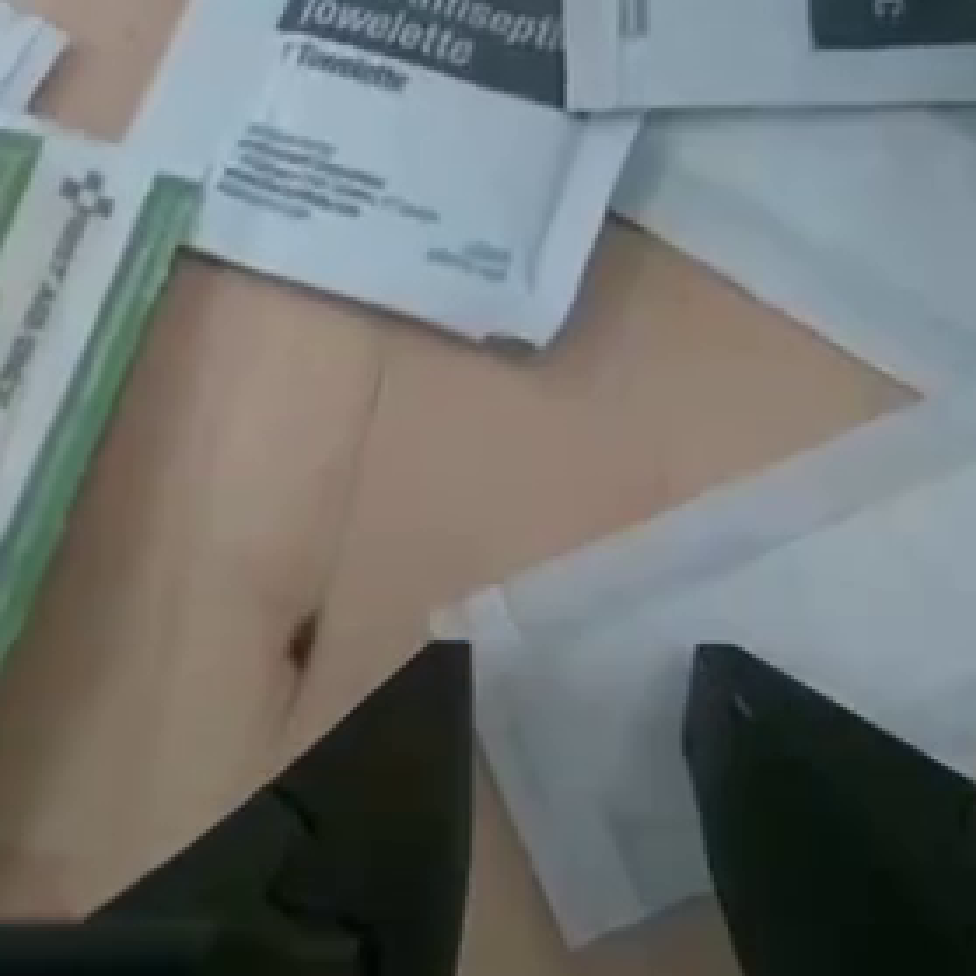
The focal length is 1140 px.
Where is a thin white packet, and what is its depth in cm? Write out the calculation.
Location: (355, 92)
Edge pixels: (194, 1), (622, 154)
Size in the image = √((622 − 194)² + (154 − 1)²) = 455 px
Actual size ≈ 5.0 cm
Distance = focal length × actual size ÷ size in the image = 1140 × 5.0 ÷ 455 = 12.5 cm
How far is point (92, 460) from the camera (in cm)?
11.6
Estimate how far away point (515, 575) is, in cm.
10.9
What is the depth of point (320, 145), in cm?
11.8
